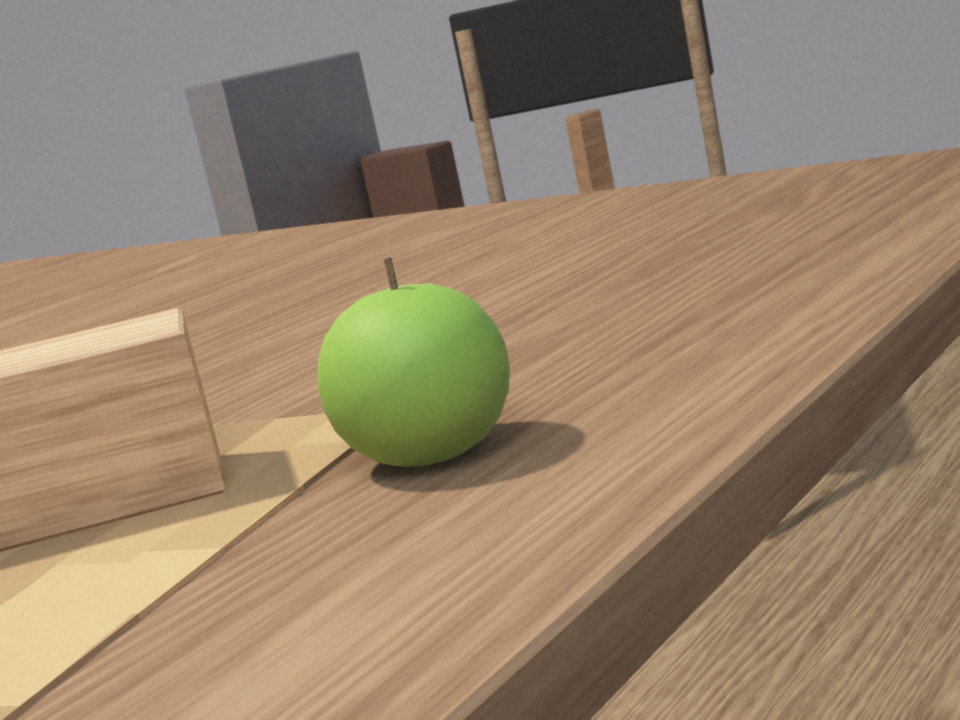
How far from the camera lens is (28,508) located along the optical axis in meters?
0.441

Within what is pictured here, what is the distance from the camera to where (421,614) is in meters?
0.331

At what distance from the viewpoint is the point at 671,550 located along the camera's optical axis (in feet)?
1.162

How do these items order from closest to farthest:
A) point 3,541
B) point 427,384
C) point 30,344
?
point 427,384
point 3,541
point 30,344

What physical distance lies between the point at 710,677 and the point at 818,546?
0.394 meters

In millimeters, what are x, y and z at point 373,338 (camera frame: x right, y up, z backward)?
(-32, 6, -419)

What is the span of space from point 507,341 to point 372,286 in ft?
0.724

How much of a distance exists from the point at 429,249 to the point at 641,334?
0.352 m

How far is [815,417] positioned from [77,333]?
24.7 cm

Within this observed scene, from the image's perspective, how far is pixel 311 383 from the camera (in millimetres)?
590

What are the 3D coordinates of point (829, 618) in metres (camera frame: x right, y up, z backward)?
(0.453, -0.335, -1.809)

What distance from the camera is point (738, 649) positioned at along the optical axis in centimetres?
177.9

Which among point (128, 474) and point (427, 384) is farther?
point (128, 474)

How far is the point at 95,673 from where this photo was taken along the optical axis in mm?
337

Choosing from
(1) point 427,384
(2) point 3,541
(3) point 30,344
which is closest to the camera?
(1) point 427,384

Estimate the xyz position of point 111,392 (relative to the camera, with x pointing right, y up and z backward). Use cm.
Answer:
(-11.6, -1.0, -44.0)

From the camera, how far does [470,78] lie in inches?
93.41

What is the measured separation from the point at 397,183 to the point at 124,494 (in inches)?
84.19

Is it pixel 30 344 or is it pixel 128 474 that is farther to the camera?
pixel 30 344

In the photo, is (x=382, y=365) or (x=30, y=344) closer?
(x=382, y=365)

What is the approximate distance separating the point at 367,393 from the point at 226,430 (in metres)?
0.135

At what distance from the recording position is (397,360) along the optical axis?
41.5 cm

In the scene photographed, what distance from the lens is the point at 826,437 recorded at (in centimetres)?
44.0
